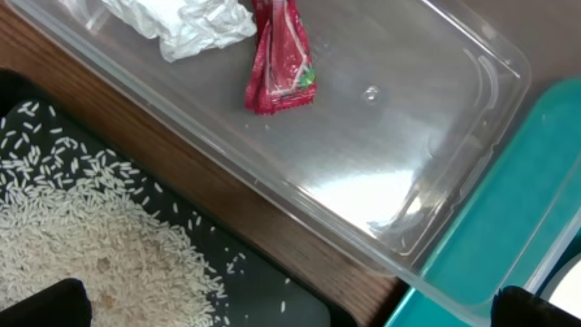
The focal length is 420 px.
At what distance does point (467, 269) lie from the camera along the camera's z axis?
0.296 m

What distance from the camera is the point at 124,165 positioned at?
0.268 meters

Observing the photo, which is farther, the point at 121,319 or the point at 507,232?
the point at 507,232

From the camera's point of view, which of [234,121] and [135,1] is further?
[234,121]

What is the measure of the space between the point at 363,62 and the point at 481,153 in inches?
4.17

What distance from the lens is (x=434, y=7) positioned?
298mm

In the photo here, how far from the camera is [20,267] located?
257 mm

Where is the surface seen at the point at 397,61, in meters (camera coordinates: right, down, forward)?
(0.075, -0.072, 0.295)

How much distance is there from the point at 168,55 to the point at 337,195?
5.49 inches

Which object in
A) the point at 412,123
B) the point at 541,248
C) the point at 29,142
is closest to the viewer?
the point at 541,248

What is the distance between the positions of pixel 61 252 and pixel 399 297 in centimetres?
22.2

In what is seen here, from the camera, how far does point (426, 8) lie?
0.298 m

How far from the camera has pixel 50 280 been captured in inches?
10.19

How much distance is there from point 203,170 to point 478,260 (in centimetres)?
20.1

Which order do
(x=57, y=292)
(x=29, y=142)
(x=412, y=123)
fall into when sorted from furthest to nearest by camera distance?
(x=412, y=123), (x=29, y=142), (x=57, y=292)

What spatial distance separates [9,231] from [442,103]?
29.5cm

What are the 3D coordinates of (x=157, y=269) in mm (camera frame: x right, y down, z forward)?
(-83, 67, 268)

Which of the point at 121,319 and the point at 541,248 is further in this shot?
the point at 121,319

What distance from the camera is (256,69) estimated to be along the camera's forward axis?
0.251 metres

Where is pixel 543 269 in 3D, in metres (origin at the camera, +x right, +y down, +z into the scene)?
(0.116, 0.048, 0.191)

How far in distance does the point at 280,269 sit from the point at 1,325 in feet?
0.710

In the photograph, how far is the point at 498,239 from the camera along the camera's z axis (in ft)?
0.983

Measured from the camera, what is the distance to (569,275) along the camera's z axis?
0.299 m
